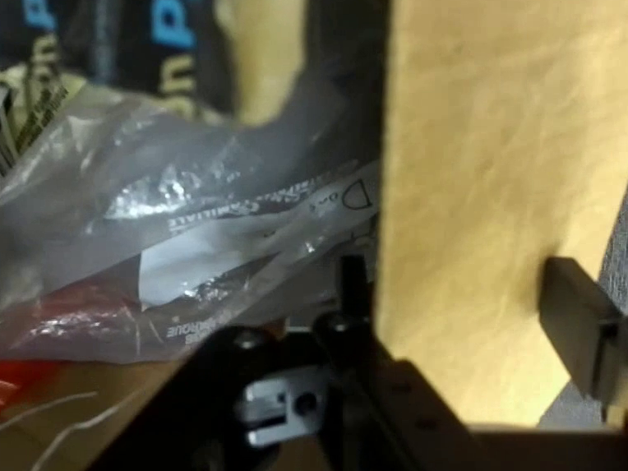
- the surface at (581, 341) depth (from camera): 13.6 centimeters
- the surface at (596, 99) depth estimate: 15.0 centimeters
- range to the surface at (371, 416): 9.0 centimeters
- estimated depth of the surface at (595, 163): 16.4 centimeters
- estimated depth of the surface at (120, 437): 9.3 centimeters
